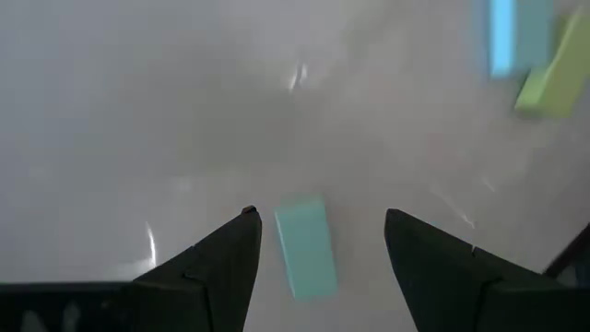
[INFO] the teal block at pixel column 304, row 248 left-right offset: left by 0.006 meters
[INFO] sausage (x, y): no sausage in this image
